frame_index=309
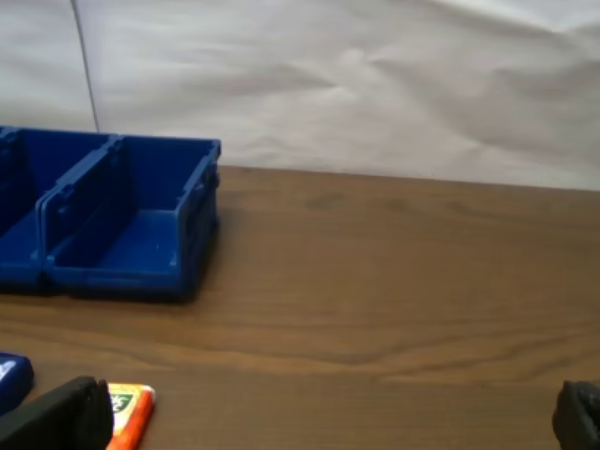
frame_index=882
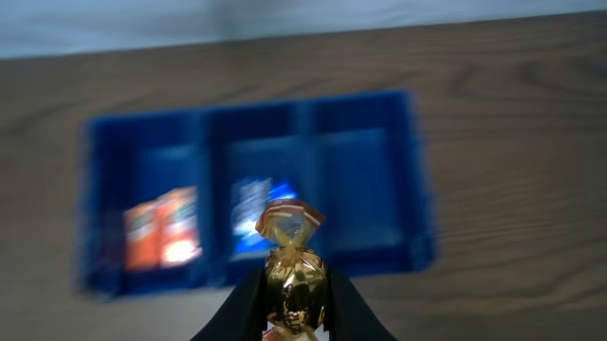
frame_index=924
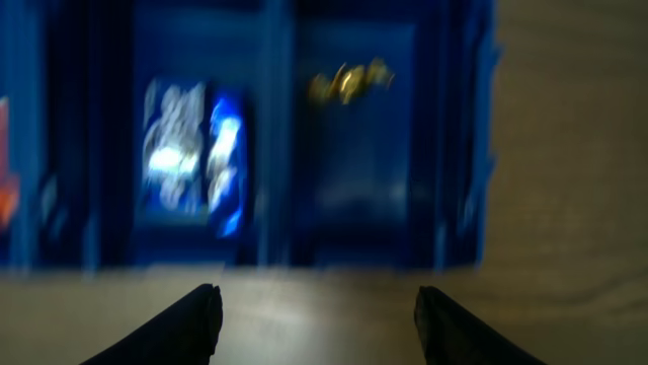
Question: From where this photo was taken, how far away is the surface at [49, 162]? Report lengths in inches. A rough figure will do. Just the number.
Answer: 6

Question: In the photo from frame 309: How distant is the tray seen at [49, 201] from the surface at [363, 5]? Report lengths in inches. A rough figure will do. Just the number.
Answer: 14

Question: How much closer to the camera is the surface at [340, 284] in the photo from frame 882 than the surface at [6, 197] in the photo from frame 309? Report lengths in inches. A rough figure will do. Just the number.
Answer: 15

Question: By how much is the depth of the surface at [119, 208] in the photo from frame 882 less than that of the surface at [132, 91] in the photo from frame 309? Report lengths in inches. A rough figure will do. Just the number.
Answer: 11

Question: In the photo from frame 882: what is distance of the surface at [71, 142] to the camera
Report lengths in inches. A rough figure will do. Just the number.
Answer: 14

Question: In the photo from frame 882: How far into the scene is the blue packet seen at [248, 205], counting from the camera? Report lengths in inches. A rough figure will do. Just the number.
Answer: 13

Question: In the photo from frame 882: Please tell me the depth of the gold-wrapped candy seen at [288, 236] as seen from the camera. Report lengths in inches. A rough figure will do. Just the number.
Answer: 3

